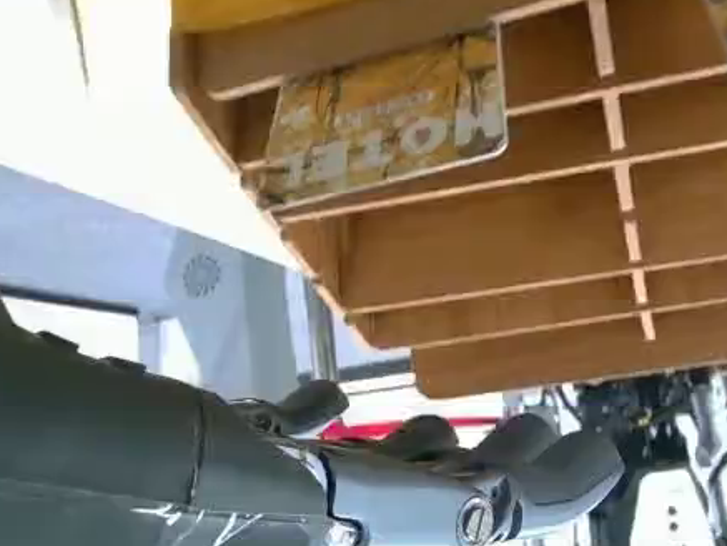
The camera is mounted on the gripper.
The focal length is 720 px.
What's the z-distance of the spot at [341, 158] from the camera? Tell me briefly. Depth: 15.4 cm.
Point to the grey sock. I can't spot any grey sock.
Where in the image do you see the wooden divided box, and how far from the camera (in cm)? [654, 205], 22.9 cm
